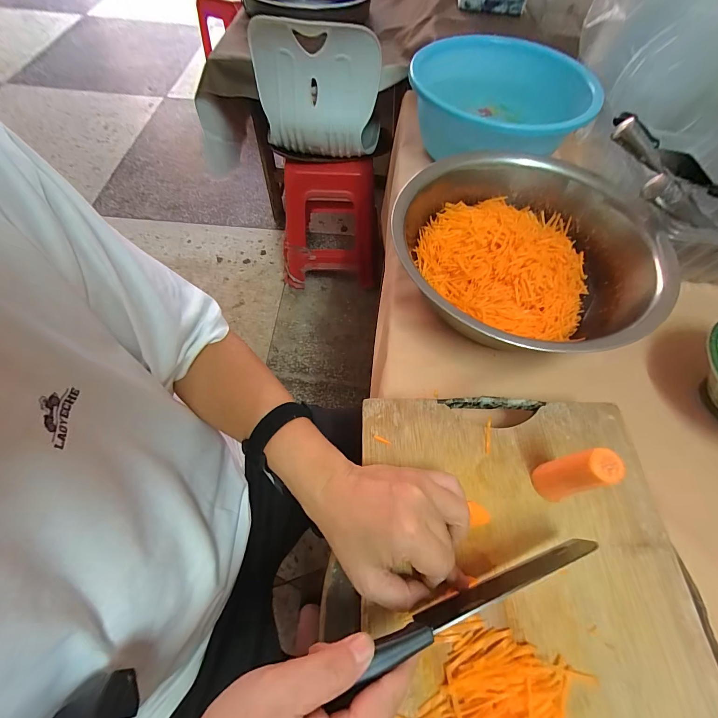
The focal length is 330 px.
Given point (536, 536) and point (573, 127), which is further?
point (573, 127)

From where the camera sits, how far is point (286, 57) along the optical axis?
83.5cm

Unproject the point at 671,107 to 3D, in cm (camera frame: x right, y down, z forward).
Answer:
(58.8, -47.5, 62.3)

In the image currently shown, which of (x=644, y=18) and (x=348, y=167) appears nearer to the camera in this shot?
(x=644, y=18)

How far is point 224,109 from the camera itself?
120.7 centimetres

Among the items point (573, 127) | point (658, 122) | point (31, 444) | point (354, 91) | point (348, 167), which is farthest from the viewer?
point (348, 167)

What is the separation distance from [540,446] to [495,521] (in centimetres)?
9.7

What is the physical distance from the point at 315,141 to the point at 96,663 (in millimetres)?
1111

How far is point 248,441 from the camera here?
0.339 metres

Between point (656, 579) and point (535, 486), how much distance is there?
123 millimetres

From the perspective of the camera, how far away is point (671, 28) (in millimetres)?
573

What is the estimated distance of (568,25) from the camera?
0.897m

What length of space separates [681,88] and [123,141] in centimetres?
237.1

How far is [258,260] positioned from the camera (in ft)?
4.882

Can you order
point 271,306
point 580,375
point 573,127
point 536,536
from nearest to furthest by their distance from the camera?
1. point 536,536
2. point 580,375
3. point 573,127
4. point 271,306

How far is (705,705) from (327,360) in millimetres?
1110

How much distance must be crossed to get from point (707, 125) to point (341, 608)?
1009 millimetres

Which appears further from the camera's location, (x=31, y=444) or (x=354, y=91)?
(x=354, y=91)

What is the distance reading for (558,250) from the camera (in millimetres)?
531

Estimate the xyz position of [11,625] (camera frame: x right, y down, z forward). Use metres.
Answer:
(-0.217, 0.167, 0.207)

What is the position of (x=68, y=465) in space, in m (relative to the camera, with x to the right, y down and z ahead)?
(-0.201, 0.074, 0.229)

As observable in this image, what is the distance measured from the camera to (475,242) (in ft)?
1.695

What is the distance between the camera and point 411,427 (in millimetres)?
366
